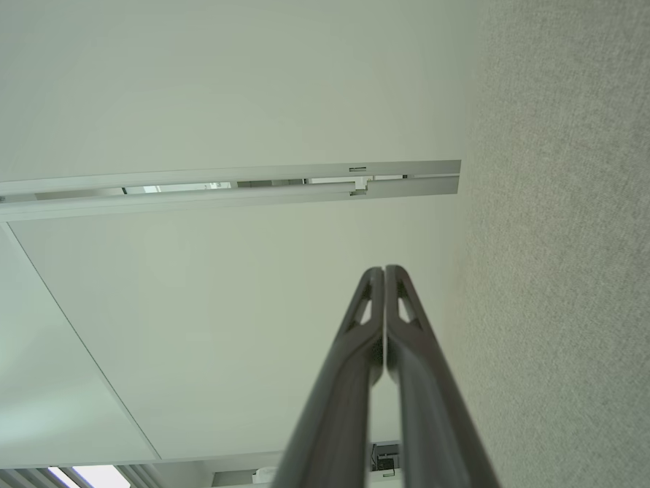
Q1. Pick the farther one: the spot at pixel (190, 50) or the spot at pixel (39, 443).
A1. The spot at pixel (39, 443) is further.

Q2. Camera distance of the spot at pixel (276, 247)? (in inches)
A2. The camera is 33.9 inches from the spot at pixel (276, 247).

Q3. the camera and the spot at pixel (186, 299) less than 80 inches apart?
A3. Yes

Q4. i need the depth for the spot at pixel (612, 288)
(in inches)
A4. 6.4 inches.

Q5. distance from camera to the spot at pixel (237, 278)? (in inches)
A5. Roughly 35.9 inches from the viewpoint.

